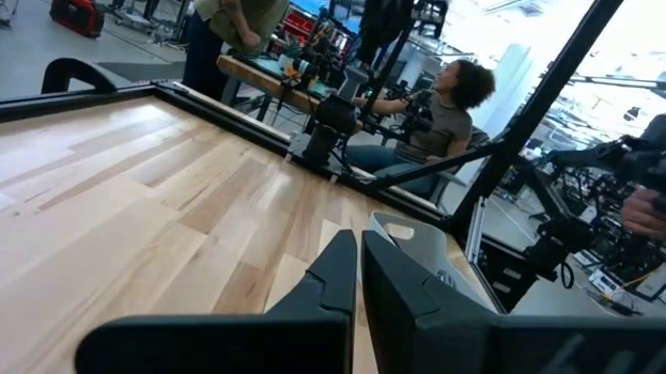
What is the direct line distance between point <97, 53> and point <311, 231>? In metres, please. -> I'd say 4.14 metres.
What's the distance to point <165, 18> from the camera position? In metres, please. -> Approximately 5.49 metres.
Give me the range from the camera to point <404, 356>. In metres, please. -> It's 0.06 metres away.
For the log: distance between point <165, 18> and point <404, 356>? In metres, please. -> The distance is about 6.64 metres.
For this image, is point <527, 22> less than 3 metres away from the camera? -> no
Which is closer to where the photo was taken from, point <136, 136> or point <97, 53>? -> Closer: point <136, 136>
